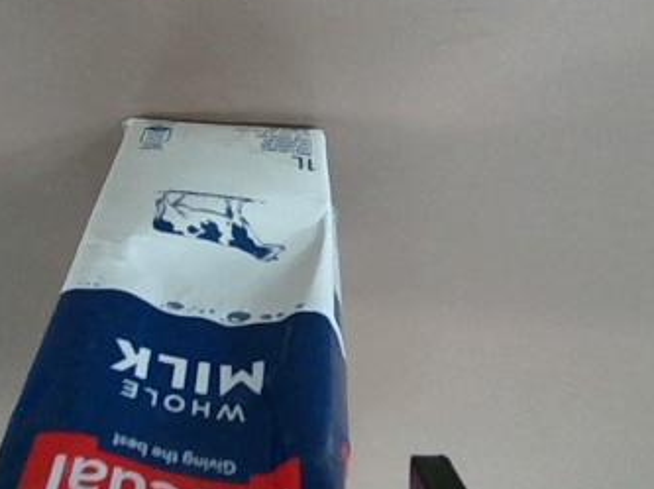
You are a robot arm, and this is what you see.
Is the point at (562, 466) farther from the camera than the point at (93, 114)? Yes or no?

yes

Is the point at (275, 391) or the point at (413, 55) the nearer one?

the point at (275, 391)

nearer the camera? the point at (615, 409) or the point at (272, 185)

the point at (272, 185)

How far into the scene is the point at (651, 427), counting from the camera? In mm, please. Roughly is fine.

384 mm

